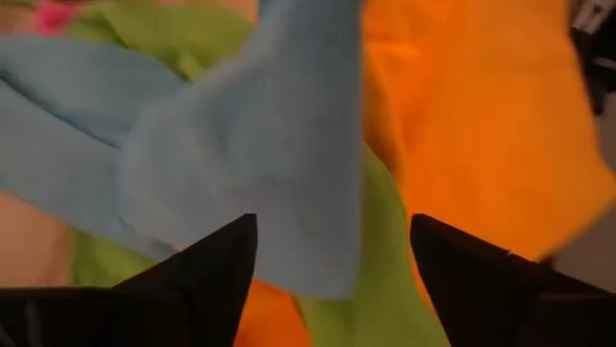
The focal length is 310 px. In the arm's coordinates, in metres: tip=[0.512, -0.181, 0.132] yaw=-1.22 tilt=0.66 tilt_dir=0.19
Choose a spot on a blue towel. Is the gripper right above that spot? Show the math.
Blue towel: at (144, 154)
Spot straight below the gripper: (316, 244)
Gap right in the picture ≈ -0.092 m
Gap up in the picture ≈ 0.045 m
Picture right, in the arm's axes = (cos(yaw), sin(yaw)) = (cos(-1.22), sin(-1.22)) = (0.344, -0.939)
Picture up, in the arm's axes = (-sin(yaw), cos(yaw)) = (0.939, 0.344)
Move = gap right × picture right + gap up × picture up = -0.092 × (0.344, -0.939) + 0.045 × (0.939, 0.344) = (0.011, 0.102) m
New position = tip + move = (0.512, -0.181) + (0.011, 0.102) = (0.523, -0.079) m
Distance to move = √(0.011² + 0.102²) = 0.103 m
Lined up (within 0.02 m)? 0.103 ≥ 0.02, so no
